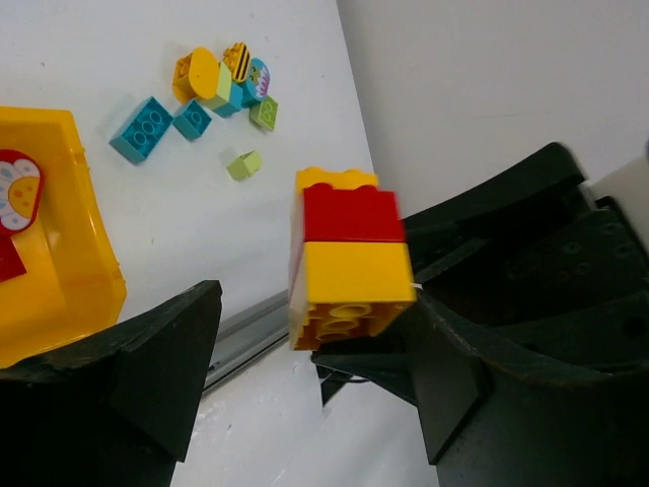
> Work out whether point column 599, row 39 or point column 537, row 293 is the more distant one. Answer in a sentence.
Point column 599, row 39 is the farther one.
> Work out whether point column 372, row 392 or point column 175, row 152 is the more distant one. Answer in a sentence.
Point column 372, row 392 is the farther one.
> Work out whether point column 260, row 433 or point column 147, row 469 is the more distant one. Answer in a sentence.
Point column 260, row 433 is the farther one.
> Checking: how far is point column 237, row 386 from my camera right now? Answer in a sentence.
I'd estimate 0.467 m.
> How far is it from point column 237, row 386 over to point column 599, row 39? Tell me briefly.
Around 0.745 m, point to point.
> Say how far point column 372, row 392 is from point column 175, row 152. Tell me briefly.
About 0.534 m.
